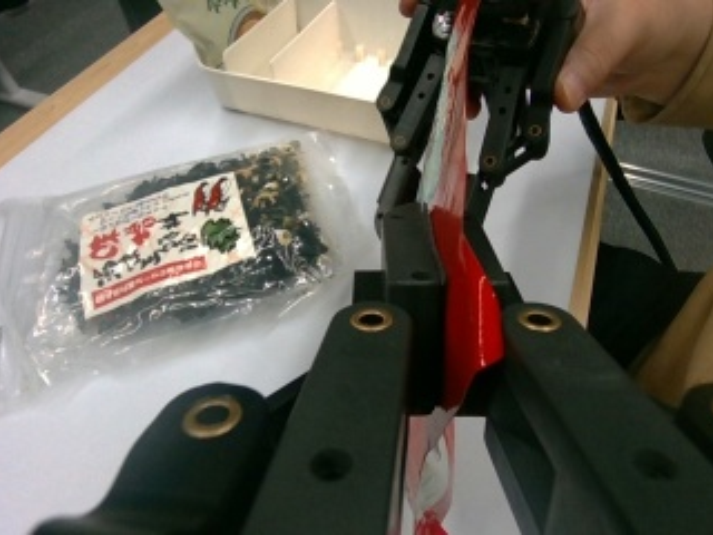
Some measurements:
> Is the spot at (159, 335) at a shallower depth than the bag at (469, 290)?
No.
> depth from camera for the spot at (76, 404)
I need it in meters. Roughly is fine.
0.32
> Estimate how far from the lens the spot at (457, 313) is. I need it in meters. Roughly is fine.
0.09
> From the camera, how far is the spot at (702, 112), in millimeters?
287
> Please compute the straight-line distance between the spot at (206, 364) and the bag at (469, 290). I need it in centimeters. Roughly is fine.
27
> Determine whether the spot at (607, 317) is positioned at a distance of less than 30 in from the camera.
Yes.
